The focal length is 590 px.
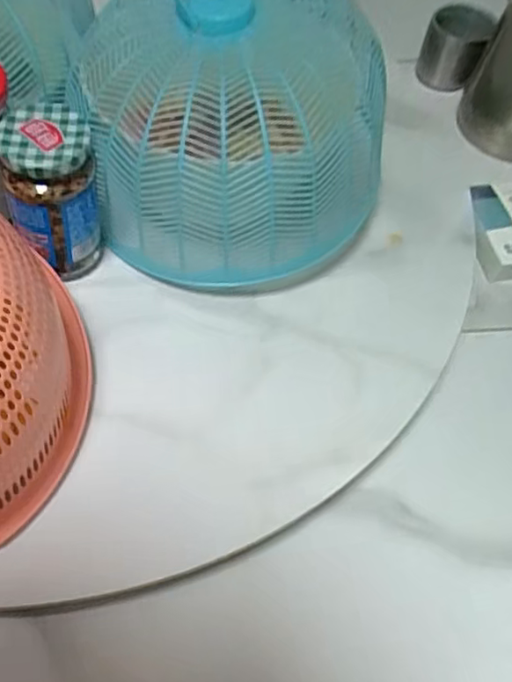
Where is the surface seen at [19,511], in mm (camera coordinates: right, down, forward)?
(-139, 100, 320)

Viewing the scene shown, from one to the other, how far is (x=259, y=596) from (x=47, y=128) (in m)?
0.319

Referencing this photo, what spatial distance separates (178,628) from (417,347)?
0.256 m

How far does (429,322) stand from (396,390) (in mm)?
71

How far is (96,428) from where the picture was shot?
1.229 ft

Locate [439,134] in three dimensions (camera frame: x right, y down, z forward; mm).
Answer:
(149, -167, 591)

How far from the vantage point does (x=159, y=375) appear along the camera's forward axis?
40.7 cm

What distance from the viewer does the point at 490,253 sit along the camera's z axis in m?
0.541

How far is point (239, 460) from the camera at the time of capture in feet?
1.255

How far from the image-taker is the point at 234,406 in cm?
40.4

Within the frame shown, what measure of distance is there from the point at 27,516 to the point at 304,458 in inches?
7.06

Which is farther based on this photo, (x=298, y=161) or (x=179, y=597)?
(x=298, y=161)

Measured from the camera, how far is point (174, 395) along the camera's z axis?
40.1 centimetres

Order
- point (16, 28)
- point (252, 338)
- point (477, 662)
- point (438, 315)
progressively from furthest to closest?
point (16, 28), point (438, 315), point (252, 338), point (477, 662)

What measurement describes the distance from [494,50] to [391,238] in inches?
8.52

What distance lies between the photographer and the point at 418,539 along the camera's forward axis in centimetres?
40.2

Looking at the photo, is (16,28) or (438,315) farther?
(16,28)

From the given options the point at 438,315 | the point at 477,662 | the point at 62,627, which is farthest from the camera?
the point at 438,315

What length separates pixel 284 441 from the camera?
1.292ft

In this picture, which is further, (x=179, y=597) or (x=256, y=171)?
(x=256, y=171)

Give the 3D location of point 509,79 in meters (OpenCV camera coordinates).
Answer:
(0.209, -0.214, 0.616)

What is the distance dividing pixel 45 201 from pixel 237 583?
0.892ft

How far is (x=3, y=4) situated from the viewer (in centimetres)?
52.2
